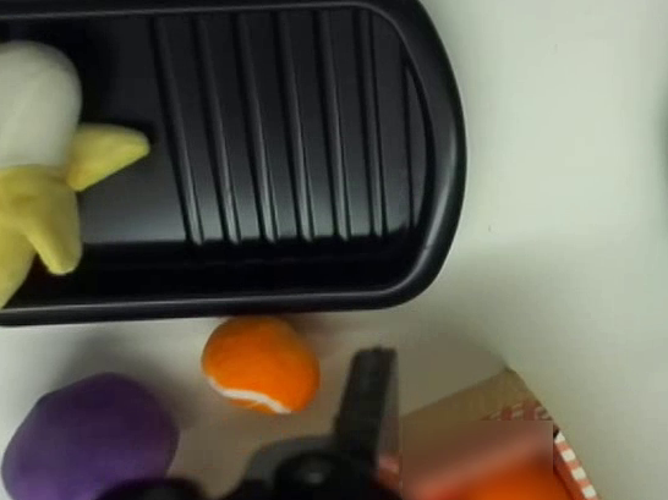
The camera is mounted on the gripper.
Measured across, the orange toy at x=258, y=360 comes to 5.2 cm.
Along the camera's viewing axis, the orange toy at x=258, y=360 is 40.7 cm out.
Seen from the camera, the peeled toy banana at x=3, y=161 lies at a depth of 36.2 cm.
